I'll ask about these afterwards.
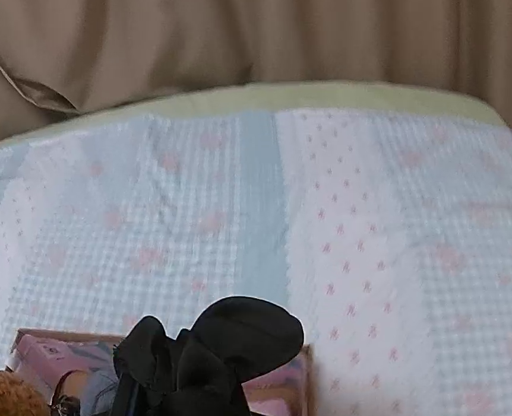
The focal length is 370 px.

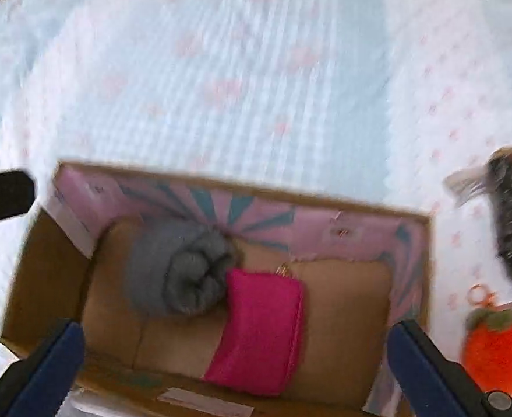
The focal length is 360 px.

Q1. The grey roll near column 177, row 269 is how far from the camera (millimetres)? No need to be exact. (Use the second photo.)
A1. The distance between the lens and the grey roll near column 177, row 269 is 270mm.

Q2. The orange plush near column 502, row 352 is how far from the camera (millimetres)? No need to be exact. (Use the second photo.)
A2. Measured from the camera, the orange plush near column 502, row 352 is 217mm away.

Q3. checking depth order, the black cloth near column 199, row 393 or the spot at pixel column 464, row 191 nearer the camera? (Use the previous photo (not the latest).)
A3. Of the black cloth near column 199, row 393 and the spot at pixel column 464, row 191, the camera is closer to the black cloth near column 199, row 393.

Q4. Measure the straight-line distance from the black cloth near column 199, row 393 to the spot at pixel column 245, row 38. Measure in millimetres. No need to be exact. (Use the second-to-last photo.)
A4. The vector from the black cloth near column 199, row 393 to the spot at pixel column 245, row 38 has a length of 809mm.

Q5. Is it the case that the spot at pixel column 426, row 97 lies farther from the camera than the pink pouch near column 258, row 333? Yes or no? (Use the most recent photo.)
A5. Yes

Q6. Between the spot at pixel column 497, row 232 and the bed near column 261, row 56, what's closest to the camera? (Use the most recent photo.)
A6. Comparing the spot at pixel column 497, row 232 and the bed near column 261, row 56, the smaller distance from the camera belongs to the spot at pixel column 497, row 232.

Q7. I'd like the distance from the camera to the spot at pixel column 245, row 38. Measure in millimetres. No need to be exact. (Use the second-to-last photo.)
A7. The camera sees the spot at pixel column 245, row 38 at a depth of 772mm.

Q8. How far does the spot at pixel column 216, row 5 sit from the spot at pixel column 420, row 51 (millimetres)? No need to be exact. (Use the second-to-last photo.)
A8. distance from the spot at pixel column 420, row 51 to the spot at pixel column 216, row 5 is roughly 459mm

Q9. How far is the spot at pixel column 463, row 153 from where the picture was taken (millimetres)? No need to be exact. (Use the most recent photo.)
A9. Along the camera's viewing axis, the spot at pixel column 463, row 153 is 333mm out.

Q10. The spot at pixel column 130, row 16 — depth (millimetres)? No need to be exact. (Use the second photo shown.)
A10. The spot at pixel column 130, row 16 sits 503mm from the camera.

